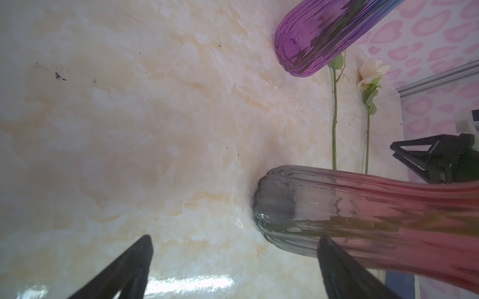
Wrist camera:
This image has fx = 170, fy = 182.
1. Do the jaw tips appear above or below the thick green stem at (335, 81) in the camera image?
The jaw tips appear below the thick green stem at (335, 81) in the camera image.
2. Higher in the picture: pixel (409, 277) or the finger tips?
In the picture, the finger tips appear higher than pixel (409, 277).
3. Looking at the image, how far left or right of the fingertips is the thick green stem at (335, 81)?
Looks like 0.244 metres right.
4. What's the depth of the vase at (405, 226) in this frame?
The depth is 0.114 metres.
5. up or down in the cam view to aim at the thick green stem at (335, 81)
Go up.
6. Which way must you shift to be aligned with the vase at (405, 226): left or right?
I'm going with right.
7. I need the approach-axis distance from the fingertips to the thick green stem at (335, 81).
Still 0.352 metres.
